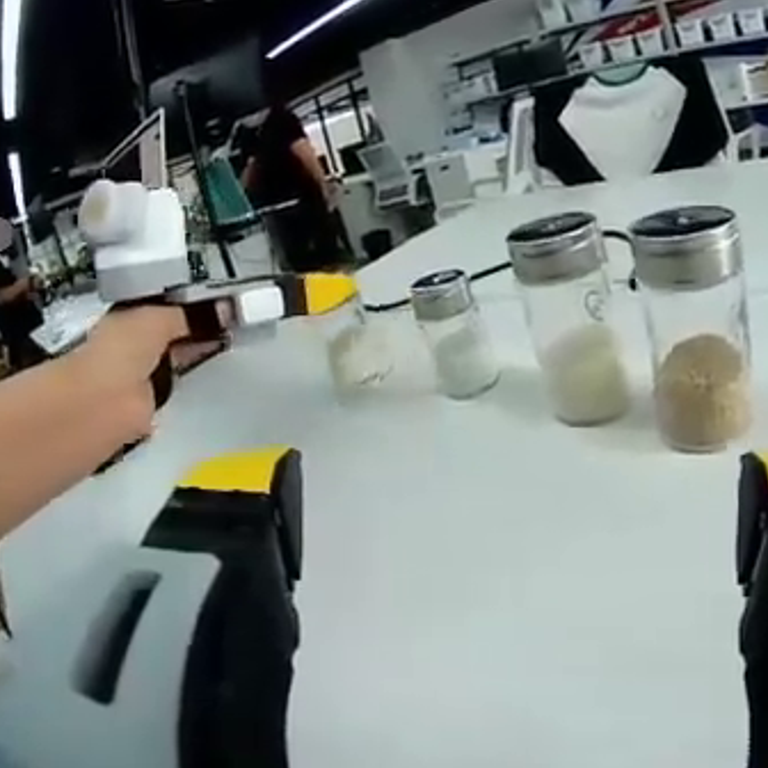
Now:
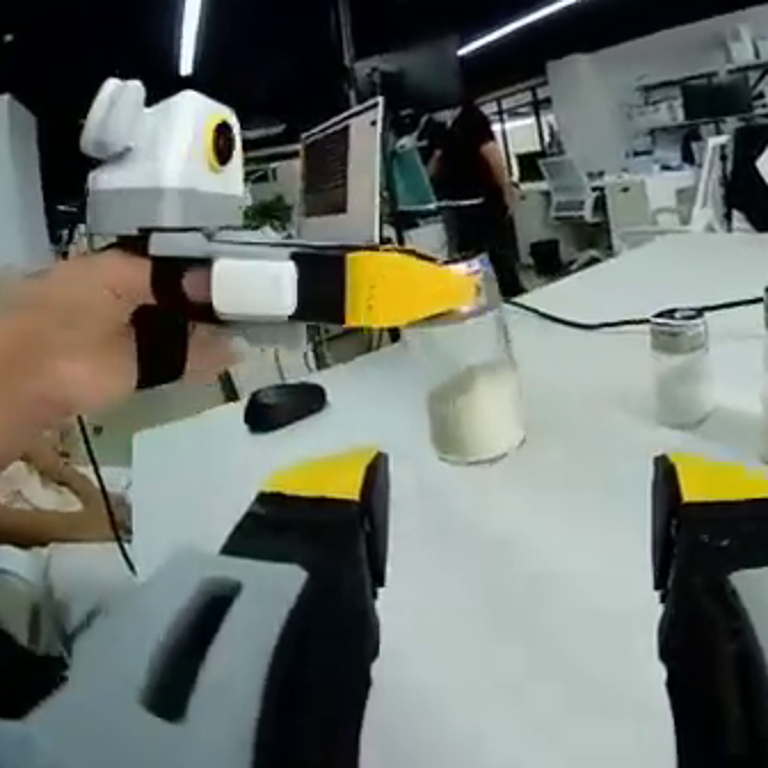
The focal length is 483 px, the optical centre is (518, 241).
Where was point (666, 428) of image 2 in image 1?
[454, 401]
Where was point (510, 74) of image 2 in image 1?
[325, 69]
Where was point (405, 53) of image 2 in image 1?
[209, 62]
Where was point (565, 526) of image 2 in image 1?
[353, 520]
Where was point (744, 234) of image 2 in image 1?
[552, 190]
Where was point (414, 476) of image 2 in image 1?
hidden
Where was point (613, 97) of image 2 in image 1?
[430, 78]
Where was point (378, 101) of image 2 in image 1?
[159, 117]
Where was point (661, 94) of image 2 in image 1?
[475, 69]
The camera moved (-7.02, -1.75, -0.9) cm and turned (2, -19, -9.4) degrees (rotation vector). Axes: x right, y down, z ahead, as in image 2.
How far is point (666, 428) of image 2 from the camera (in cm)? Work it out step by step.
In image 1: (454, 401)
Lens distortion: too large to triangulate
Depth by eye ≈ 35.2 cm
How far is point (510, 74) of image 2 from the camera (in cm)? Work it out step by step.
In image 1: (325, 69)
Lens distortion: too large to triangulate
Depth by eye ≈ 622.2 cm
